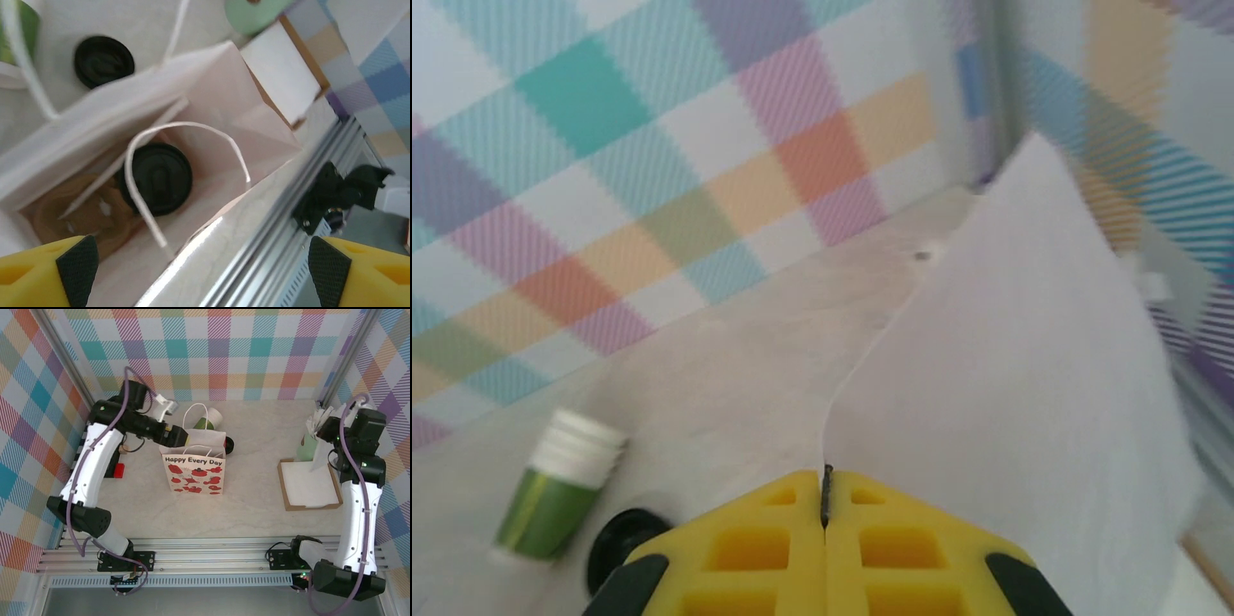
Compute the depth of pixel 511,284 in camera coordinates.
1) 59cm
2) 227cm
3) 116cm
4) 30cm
1
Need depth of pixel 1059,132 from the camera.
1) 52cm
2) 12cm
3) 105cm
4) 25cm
1
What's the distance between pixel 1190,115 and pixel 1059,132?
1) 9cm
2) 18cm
2
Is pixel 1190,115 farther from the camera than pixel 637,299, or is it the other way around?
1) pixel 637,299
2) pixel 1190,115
1
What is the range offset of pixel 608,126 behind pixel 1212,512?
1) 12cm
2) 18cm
2
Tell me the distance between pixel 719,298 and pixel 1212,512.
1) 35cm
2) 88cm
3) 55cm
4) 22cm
3
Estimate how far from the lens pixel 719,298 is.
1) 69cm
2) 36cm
1
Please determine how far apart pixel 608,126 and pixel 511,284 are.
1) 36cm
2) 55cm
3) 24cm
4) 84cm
3
